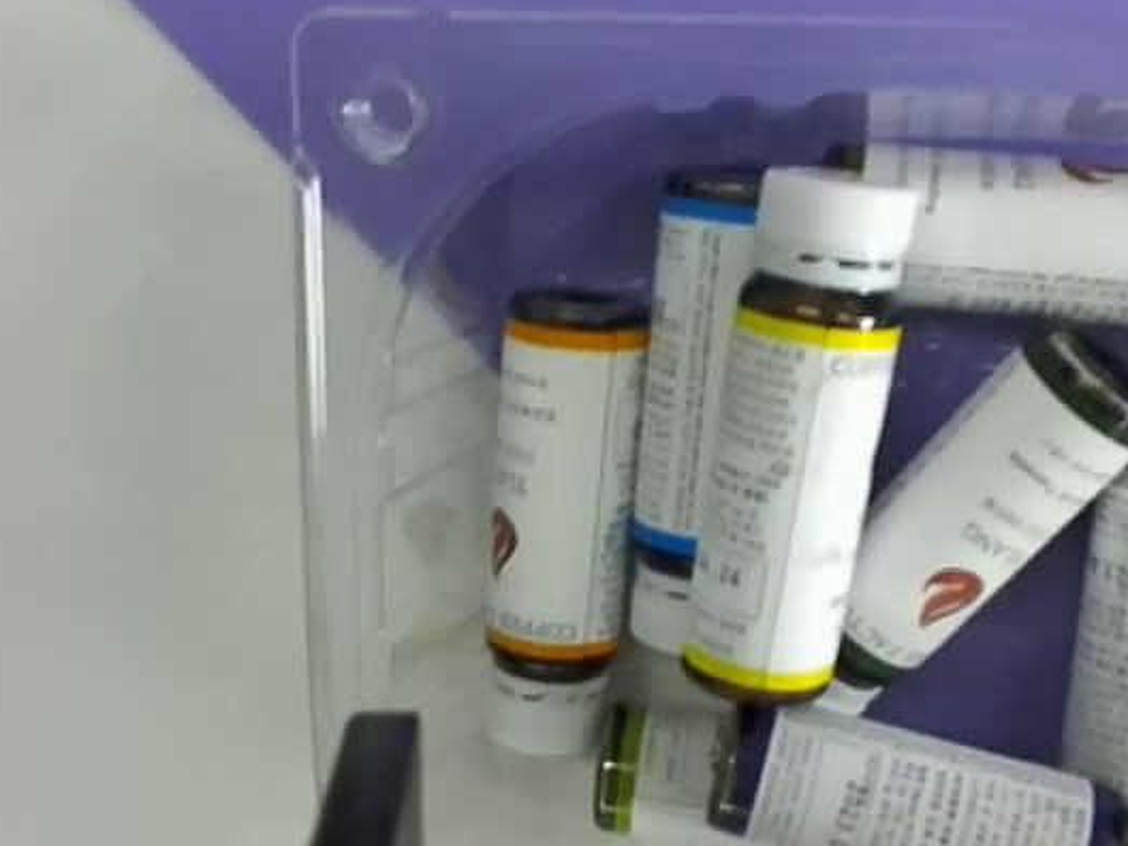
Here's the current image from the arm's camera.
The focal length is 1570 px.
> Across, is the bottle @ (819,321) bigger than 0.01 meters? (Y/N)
Y
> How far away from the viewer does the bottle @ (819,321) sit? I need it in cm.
Somewhere near 20.9 centimeters.
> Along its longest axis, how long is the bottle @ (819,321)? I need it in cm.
Probably 7.8 centimeters.
